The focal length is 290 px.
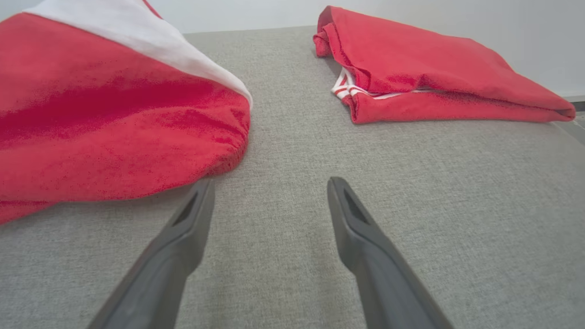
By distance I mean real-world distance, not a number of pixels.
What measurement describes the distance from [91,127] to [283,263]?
14.0 cm

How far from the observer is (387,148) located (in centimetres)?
21.0

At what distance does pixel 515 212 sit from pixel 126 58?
0.826 feet

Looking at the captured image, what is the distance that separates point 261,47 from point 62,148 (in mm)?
248

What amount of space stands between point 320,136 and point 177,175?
0.106m

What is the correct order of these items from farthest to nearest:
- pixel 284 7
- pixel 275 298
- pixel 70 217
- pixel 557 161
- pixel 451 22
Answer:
pixel 451 22 → pixel 284 7 → pixel 557 161 → pixel 70 217 → pixel 275 298

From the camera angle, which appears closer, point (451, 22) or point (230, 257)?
point (230, 257)

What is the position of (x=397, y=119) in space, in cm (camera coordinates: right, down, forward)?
(8.3, -3.6, 22.9)

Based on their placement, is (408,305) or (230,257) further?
(230,257)

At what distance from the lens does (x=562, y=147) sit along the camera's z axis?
22.8cm

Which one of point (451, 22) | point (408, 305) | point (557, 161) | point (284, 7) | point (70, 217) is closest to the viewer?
point (408, 305)

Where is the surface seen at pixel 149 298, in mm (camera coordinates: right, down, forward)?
(-32, 30, 61)

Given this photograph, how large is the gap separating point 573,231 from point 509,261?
5.6 centimetres

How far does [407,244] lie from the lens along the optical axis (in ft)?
0.514

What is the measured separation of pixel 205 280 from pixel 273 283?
0.034 meters

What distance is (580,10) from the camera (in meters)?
0.694

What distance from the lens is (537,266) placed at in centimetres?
15.1

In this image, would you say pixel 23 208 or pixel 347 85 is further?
pixel 347 85

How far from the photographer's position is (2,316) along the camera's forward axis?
121mm

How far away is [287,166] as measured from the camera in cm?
19.3

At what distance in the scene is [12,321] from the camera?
11.9cm

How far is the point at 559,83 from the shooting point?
82.2 cm

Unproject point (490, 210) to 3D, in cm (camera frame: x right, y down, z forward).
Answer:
(12.2, 2.8, 17.6)
